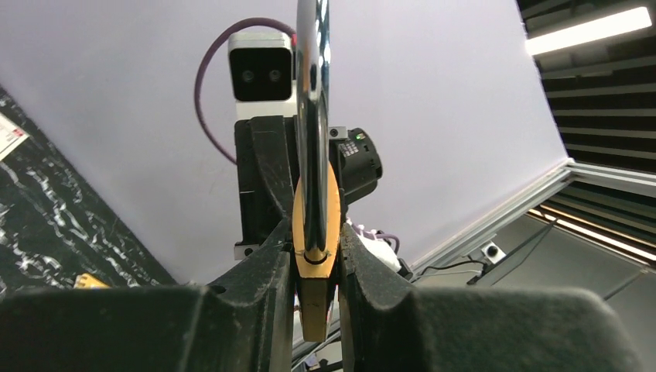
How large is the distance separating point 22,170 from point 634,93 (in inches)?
108.48

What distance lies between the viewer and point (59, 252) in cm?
50.6

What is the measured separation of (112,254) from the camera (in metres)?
0.607

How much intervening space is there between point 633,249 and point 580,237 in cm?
47.0

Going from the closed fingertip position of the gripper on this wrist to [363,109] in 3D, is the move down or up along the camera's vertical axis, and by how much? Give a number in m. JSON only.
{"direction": "up", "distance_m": 0.189}

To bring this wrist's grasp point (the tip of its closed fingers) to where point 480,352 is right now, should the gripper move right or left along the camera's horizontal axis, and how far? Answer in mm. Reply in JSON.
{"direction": "right", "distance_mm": 17}

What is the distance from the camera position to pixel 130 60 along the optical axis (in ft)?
2.168

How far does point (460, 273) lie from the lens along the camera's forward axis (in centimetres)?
68.6

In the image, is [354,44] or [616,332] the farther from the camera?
[354,44]

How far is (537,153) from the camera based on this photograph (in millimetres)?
812

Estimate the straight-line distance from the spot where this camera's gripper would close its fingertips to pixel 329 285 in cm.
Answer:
3.9

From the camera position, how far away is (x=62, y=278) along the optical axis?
0.484m

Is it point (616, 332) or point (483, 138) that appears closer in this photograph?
point (616, 332)

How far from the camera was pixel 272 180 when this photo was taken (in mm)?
198

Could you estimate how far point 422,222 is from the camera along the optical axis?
82.0 centimetres

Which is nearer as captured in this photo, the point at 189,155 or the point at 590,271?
the point at 189,155

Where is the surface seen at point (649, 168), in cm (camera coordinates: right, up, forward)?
(212.5, 13.4, 214.4)

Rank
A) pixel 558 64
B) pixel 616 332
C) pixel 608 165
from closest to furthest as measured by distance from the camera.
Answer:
pixel 616 332 < pixel 558 64 < pixel 608 165

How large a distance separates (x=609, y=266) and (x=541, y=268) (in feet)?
1.644

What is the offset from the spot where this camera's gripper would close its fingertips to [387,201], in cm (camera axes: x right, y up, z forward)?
(15.7, -1.2, 64.2)

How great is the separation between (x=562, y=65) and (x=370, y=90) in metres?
2.273

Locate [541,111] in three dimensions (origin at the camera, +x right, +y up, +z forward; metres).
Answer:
(0.519, 0.183, 0.784)

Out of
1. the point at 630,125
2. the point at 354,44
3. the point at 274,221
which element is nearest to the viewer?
the point at 274,221

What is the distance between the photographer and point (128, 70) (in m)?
0.664

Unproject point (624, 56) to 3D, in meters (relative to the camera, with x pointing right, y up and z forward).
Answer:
(1.712, 0.751, 1.869)

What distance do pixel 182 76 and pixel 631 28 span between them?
2.166 metres

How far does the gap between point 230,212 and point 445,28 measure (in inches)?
23.99
